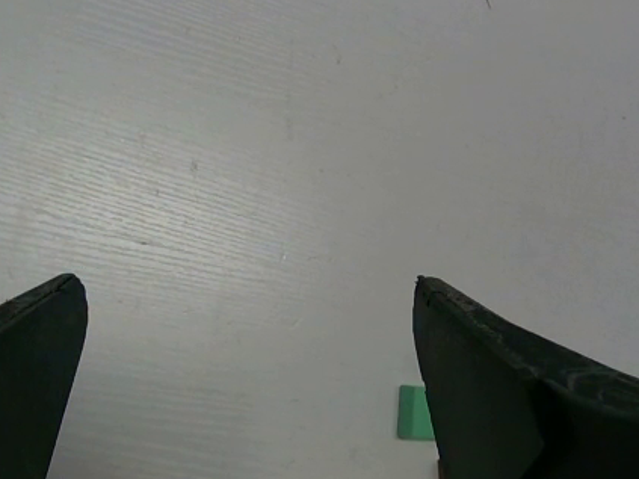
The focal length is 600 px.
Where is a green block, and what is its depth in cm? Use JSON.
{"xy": [416, 428], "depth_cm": 35.2}
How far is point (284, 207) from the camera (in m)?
0.351
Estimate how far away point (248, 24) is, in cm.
35.8
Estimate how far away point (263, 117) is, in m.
0.354
